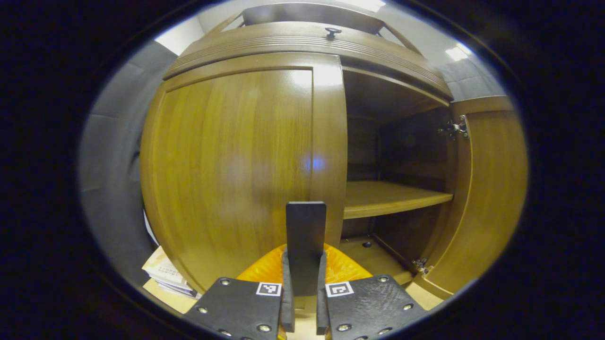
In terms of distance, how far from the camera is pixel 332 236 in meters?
0.12

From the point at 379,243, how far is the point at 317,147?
32.2 cm

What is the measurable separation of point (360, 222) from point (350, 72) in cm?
34.7

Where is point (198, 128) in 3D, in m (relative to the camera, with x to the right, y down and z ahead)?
(-0.087, -0.041, 0.101)

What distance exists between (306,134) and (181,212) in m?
0.14

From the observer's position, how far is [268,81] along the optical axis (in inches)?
4.12

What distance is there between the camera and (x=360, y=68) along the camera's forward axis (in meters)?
0.12

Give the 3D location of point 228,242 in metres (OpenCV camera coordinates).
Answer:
(-0.072, 0.079, 0.121)

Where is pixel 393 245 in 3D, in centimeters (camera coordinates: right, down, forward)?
(19.3, 17.7, 23.7)

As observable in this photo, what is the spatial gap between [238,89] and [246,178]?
0.283 ft

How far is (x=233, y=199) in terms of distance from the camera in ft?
0.38

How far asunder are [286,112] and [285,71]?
0.160 ft

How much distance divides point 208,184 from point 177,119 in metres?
0.08

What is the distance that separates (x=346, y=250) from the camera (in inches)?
10.92

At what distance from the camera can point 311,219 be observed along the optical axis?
10.0 cm

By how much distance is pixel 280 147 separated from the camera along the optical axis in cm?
11.1

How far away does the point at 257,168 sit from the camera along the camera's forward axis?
0.11 meters

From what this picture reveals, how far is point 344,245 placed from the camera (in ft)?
0.96
